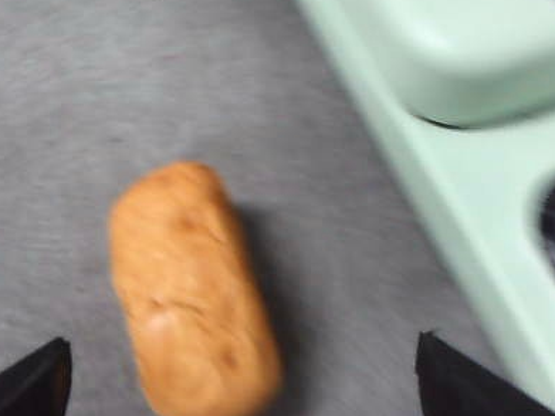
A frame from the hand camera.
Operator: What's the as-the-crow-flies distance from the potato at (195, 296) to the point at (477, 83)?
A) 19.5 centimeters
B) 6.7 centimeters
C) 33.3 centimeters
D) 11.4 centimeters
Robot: D
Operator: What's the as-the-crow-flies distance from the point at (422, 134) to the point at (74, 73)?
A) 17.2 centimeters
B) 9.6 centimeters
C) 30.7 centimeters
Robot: A
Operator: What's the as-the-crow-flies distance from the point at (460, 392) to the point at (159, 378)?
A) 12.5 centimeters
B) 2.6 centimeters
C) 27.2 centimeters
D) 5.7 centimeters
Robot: A
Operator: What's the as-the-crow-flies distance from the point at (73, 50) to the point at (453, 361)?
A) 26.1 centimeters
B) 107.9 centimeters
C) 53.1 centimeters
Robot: A
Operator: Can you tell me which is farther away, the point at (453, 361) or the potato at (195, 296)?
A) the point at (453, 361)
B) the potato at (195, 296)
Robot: B
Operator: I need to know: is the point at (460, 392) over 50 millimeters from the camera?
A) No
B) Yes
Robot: B
